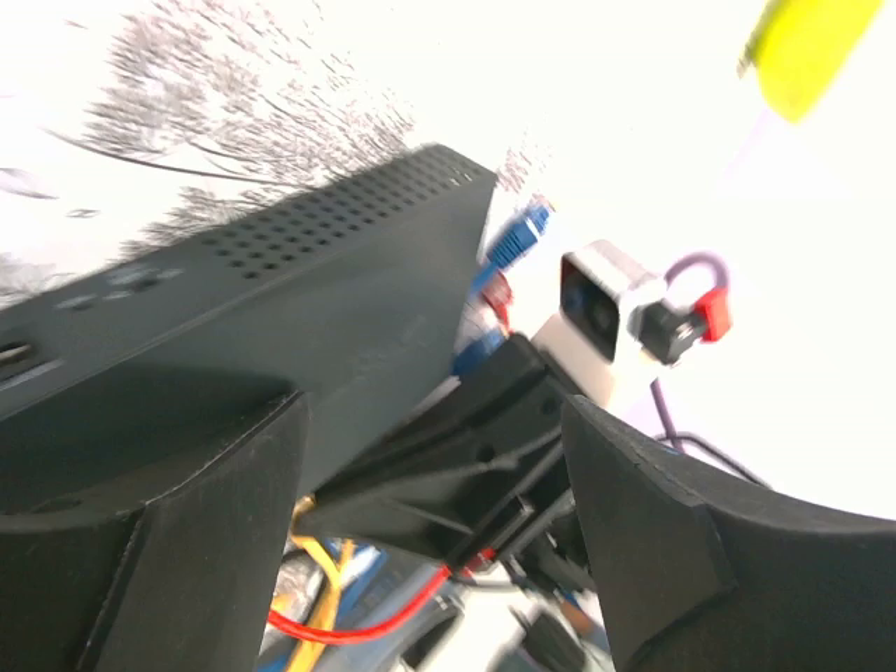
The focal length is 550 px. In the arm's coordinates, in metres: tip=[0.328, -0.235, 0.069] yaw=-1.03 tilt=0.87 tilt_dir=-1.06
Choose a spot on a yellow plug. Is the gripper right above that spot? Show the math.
Yellow plug: at (804, 41)
Going straight down, the gripper lands at: (358, 353)
Offset right in the image ≈ 0.412 m
Offset up in the image ≈ -0.040 m (as if seen from straight overhead; perspective puts the point's pixel above the landing spot)
Image right, in the arm's axes = (cos(yaw), sin(yaw)) = (cos(-1.03), sin(-1.03)) = (0.515, -0.857)
Image up, in the arm's axes = (-sin(yaw), cos(yaw)) = (0.857, 0.515)
Move = offset right * image right + offset up * image up = 0.412 * (0.515, -0.857) + (-0.040) * (0.857, 0.515) = (0.178, -0.374) m
Target = tip + move = (0.328, -0.235) + (0.178, -0.374) = (0.506, -0.609) m
Length of the move = sqrt(0.178^2 + (-0.374)^2) = 0.414 m
Lined up (within 0.02 m)? 0.414 >= 0.02, so no
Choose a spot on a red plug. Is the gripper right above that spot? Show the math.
Red plug: at (710, 307)
Going straight down, the gripper lands at: (358, 353)
Offset right in the image ≈ 0.122 m
Offset up in the image ≈ -0.034 m (as if seen from straight overhead; perspective puts the point's pixel above the landing spot)
Image right, in the arm's axes = (cos(yaw), sin(yaw)) = (cos(-1.03), sin(-1.03)) = (0.515, -0.857)
Image up, in the arm's axes = (-sin(yaw), cos(yaw)) = (0.857, 0.515)
Move = offset right * image right + offset up * image up = 0.122 * (0.515, -0.857) + (-0.034) * (0.857, 0.515) = (0.034, -0.122) m
Target = tip + move = (0.328, -0.235) + (0.034, -0.122) = (0.362, -0.357) m
Length of the move = sqrt(0.034^2 + (-0.122)^2) = 0.127 m
Lined up (within 0.02 m)? 0.127 >= 0.02, so no
